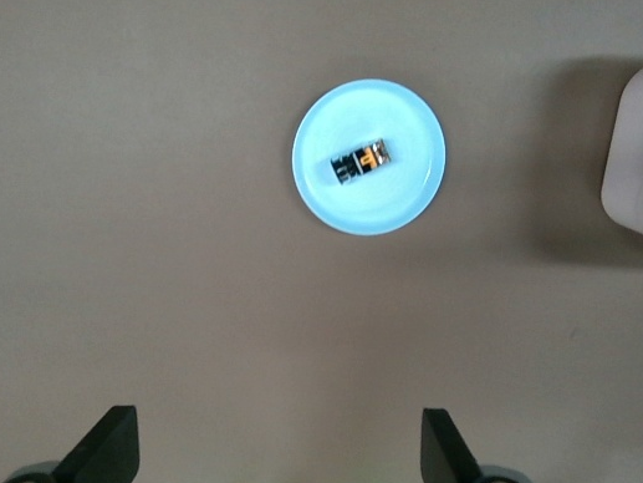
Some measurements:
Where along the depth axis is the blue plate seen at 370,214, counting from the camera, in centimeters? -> Around 61.9cm.
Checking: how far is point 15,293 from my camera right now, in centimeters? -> Around 64.7cm.
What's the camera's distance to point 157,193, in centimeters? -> Around 61.7cm.
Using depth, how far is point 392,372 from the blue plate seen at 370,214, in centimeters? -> Around 23.0cm.
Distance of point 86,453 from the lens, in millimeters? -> Around 118mm.
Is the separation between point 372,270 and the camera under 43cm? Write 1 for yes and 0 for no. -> 0
